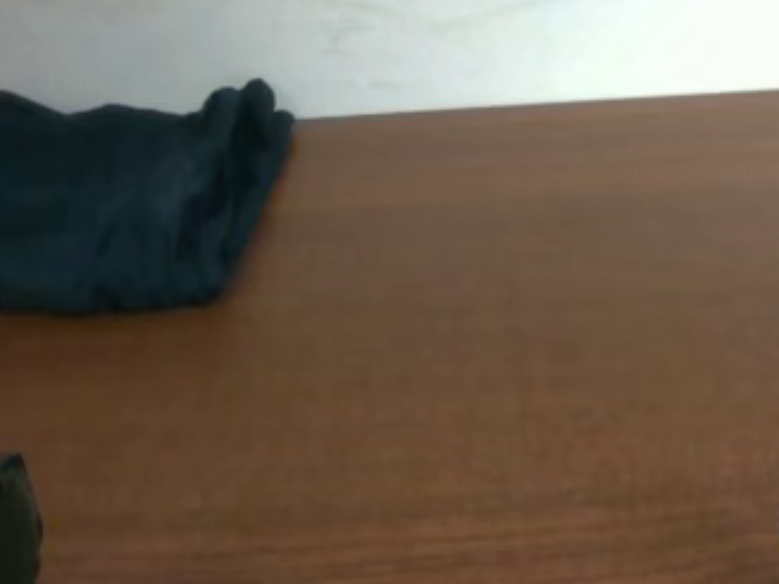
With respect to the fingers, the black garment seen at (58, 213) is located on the left.
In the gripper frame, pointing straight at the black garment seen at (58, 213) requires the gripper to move down.
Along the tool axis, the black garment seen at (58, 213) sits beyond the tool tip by 358 millimeters.
